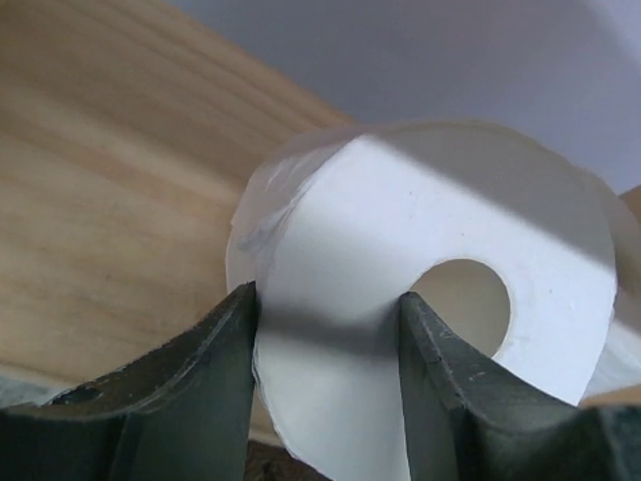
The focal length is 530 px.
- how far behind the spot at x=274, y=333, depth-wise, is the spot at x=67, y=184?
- 77mm
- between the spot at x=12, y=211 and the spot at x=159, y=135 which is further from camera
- the spot at x=159, y=135
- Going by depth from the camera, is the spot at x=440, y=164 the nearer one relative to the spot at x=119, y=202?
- yes
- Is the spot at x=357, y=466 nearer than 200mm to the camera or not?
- yes
